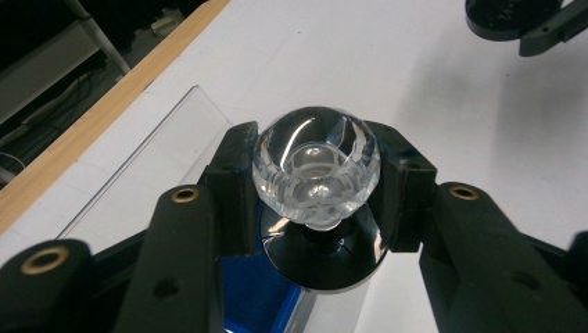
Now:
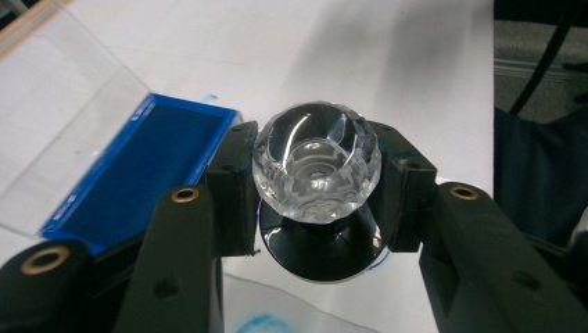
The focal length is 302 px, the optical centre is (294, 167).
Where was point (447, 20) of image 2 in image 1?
[558, 69]
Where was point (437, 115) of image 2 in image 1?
[566, 180]
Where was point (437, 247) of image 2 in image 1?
on the gripper
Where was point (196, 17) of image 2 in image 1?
[288, 71]
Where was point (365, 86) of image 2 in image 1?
[475, 145]
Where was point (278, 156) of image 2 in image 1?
moved
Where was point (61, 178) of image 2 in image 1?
hidden
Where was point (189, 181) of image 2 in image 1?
hidden
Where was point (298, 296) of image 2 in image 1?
out of view
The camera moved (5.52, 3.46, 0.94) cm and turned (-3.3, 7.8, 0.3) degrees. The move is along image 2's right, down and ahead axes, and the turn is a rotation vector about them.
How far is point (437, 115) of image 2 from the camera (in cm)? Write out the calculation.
Match in image 1: (566, 180)
Lens distortion: small
Without the rotation = (566, 180) rotated by (3.3, -7.8, -0.3) degrees = (499, 161)
Parallax in x = 499 - 437 = 62 px
Pixels from centre = 499 - 294 = 205 px
Depth = (focal length * move right - pixels from centre * move ahead) / parallax = (302 * 5.52 - 205 * 0.94) / 62 = (1667.04 - 192.7) / 62 = 1474.34 / 62 = 23.8 cm
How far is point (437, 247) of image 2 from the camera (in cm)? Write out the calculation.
Match in image 1: it moves with the camera, so can't triangulate
Estimated depth ≈ 7.6 cm
